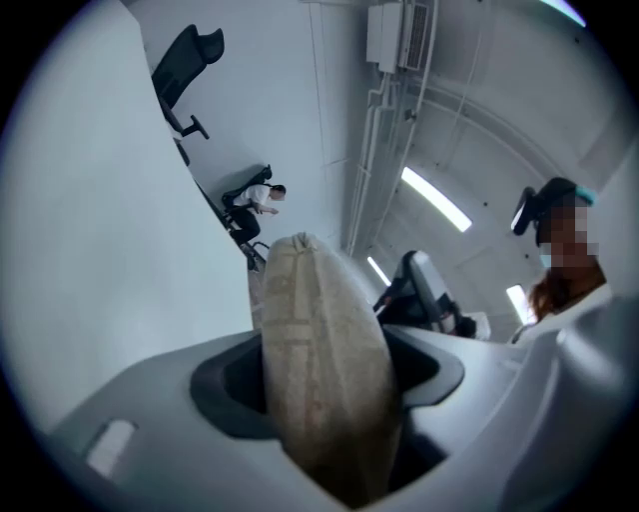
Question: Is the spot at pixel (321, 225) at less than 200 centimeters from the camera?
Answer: no

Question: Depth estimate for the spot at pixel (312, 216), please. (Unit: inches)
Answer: Its depth is about 132 inches.

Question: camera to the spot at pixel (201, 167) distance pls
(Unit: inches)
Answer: 57 inches, roughly.

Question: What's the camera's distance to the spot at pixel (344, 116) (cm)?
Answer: It's about 189 centimeters away.

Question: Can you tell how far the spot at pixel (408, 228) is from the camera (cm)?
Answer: Approximately 342 centimeters.

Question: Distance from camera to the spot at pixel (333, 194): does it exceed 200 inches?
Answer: no

